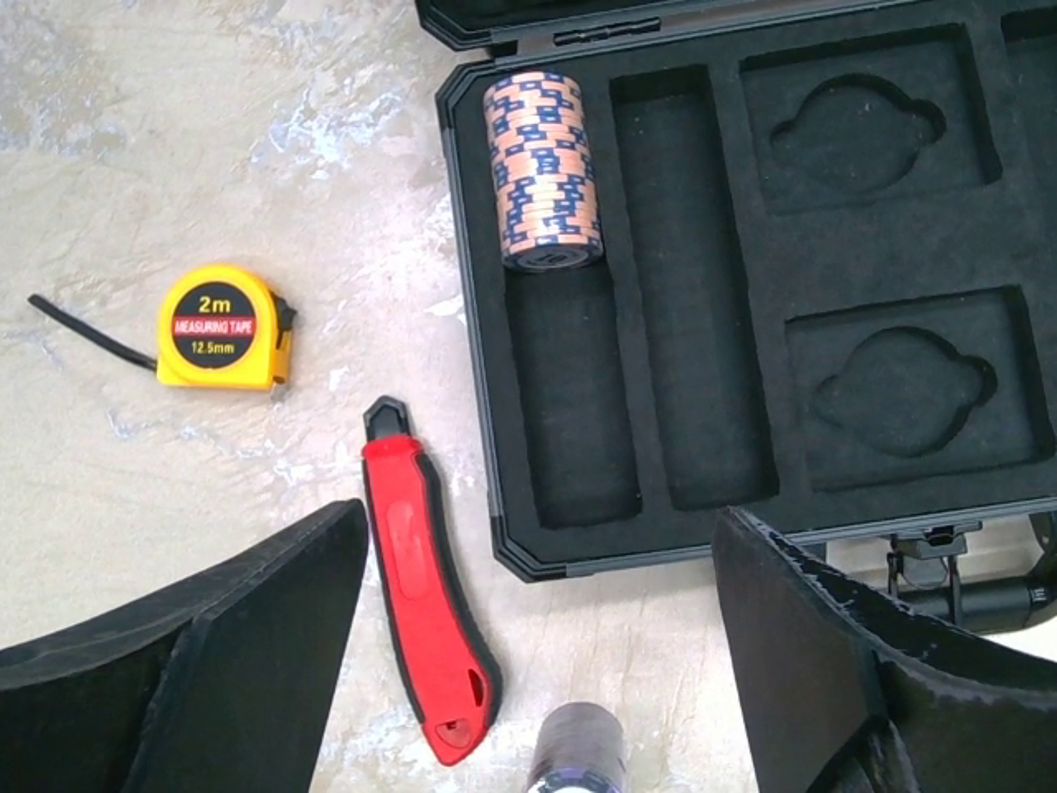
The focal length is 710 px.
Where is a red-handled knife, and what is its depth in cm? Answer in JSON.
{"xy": [450, 673], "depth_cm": 30.4}
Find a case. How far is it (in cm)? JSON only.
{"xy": [907, 326], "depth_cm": 27.3}
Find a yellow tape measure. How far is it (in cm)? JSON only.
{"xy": [227, 321], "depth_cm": 32.0}
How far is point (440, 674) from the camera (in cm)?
30.4
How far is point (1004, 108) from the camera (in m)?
0.275
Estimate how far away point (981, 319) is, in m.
0.270
